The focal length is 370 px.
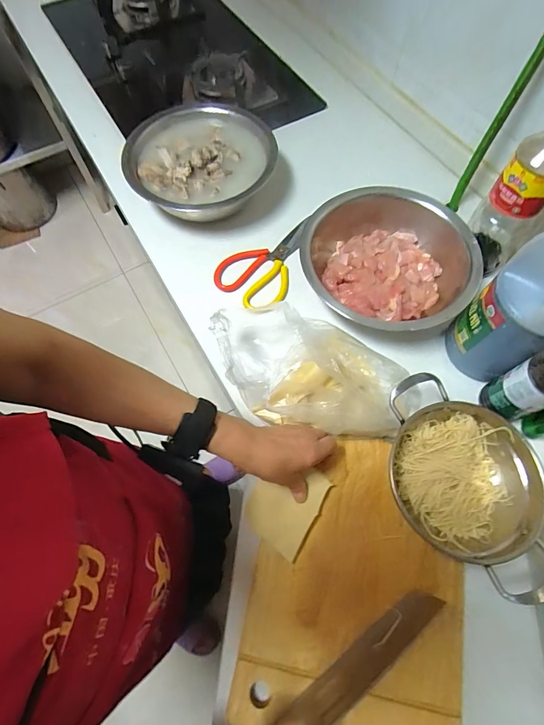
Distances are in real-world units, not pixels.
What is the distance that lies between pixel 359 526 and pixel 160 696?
96.8 centimetres

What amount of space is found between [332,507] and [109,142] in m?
0.914

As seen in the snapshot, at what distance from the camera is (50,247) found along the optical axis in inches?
64.66

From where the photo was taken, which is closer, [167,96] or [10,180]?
[167,96]

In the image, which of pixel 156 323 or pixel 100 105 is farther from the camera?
pixel 156 323

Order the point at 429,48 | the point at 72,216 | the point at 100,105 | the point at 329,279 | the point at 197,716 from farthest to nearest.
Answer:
the point at 72,216, the point at 197,716, the point at 100,105, the point at 429,48, the point at 329,279

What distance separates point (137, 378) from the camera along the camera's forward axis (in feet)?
1.162

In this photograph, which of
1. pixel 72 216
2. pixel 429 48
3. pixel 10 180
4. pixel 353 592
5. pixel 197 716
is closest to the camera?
pixel 353 592

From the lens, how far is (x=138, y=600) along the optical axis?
38.7 centimetres

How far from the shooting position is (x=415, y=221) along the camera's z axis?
2.021 ft

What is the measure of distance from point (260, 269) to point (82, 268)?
4.314ft

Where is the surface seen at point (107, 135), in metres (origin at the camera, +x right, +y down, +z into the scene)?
(-0.383, -0.529, 0.855)

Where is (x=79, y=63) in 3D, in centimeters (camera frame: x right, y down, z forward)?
(-50.3, -77.9, 95.8)

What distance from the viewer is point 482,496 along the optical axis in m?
0.463

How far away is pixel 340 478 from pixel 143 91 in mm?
1022

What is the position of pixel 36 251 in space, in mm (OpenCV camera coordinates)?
(-1049, -495, 1637)

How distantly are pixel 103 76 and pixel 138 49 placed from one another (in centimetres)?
11.4

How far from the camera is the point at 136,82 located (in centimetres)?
89.1

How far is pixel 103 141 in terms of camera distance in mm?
866

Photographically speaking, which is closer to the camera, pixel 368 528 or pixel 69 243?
pixel 368 528

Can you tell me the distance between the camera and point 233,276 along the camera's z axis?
0.670 m

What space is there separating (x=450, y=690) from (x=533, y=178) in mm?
615

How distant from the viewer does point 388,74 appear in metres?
0.749
